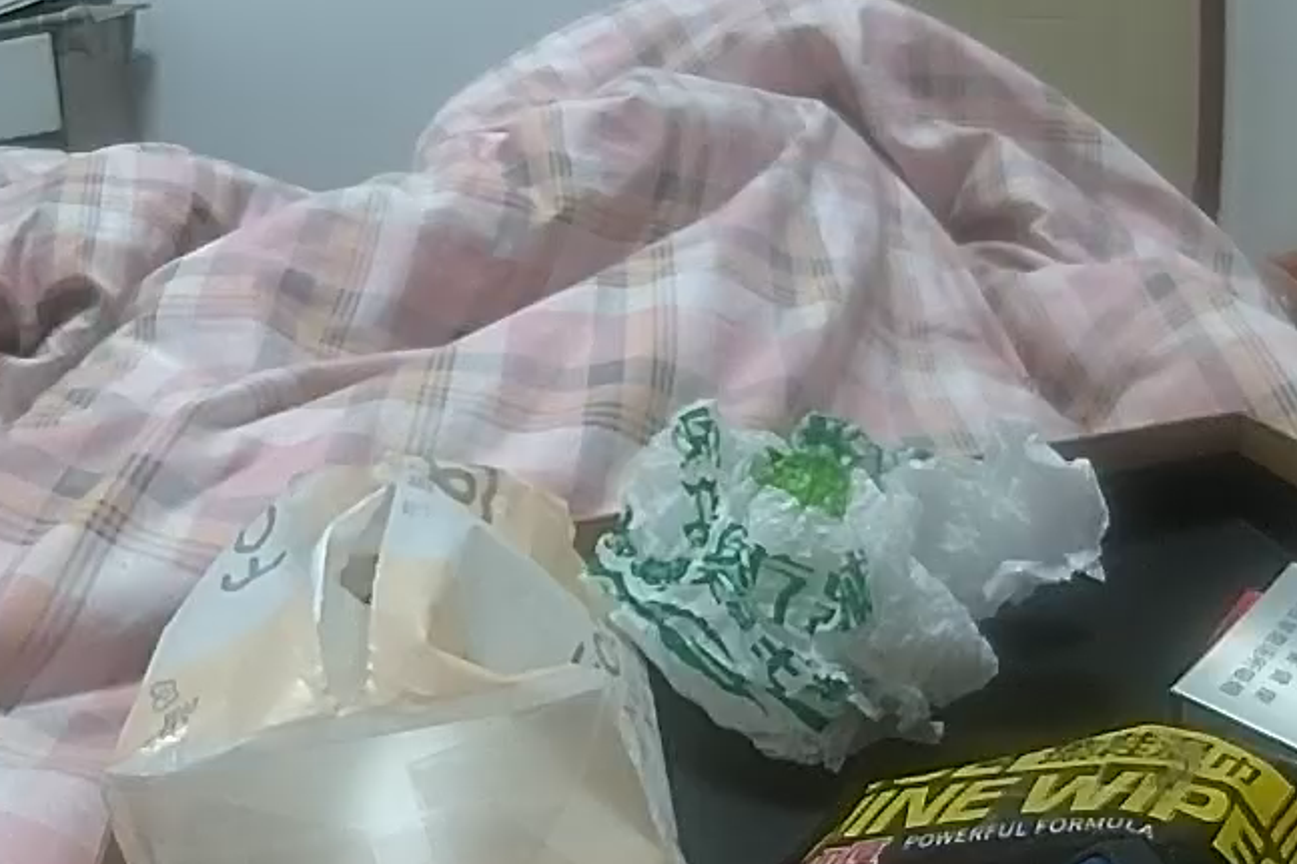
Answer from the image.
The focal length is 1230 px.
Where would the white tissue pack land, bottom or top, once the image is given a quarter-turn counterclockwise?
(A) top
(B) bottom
(B) bottom

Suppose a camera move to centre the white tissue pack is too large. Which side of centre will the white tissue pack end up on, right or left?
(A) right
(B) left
(A) right

